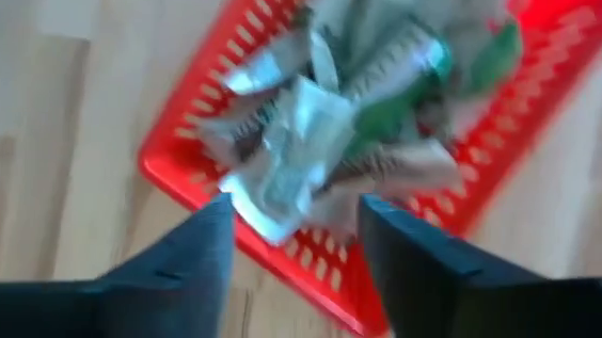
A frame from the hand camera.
> Which way, up or down in the wrist camera picture, should the jaws move so they point straight at the red basket at x=556, y=1? Answer in JSON.
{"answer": "up"}
> My fingers vs the red basket at x=556, y=1: how far apart, left to right? (Unit: centimeters) Answer in JSON. Use signs: + is right.
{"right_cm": 9.7}
> Along the approach direction, how far is the red basket at x=556, y=1 past the fingertips? (Unit: centimeters) Answer in JSON.
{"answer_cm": 4.3}
